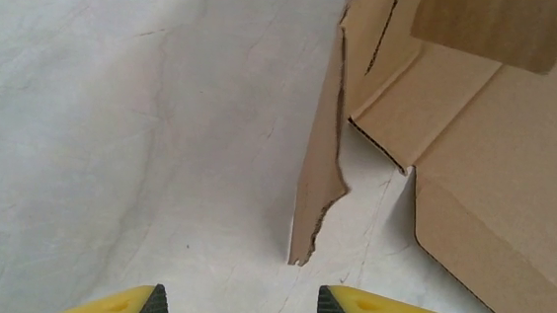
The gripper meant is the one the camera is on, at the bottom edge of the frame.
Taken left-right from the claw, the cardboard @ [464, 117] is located 5.9 in to the right.
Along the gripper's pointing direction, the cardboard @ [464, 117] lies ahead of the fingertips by 6.8 in.
